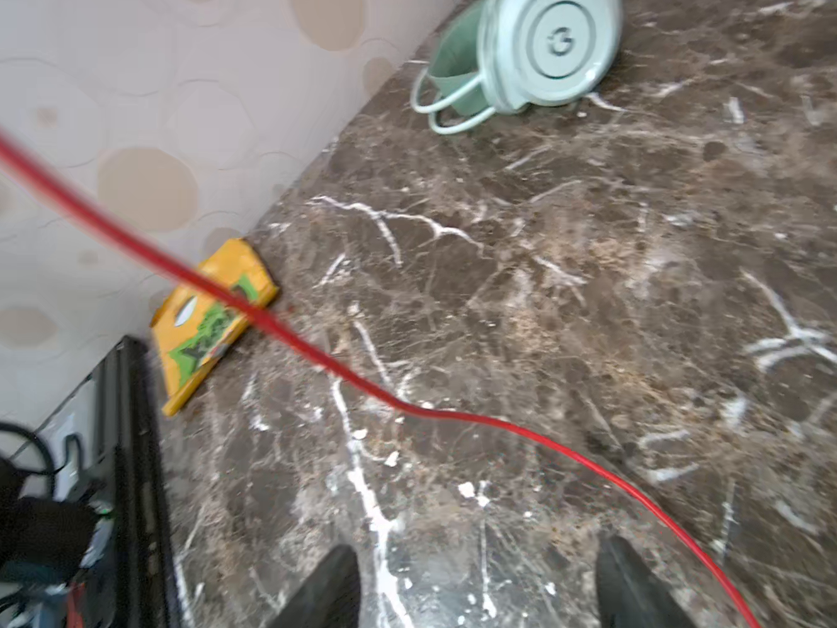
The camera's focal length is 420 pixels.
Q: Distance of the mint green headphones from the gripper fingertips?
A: The straight-line distance between the gripper tips and the mint green headphones is 35.4cm.
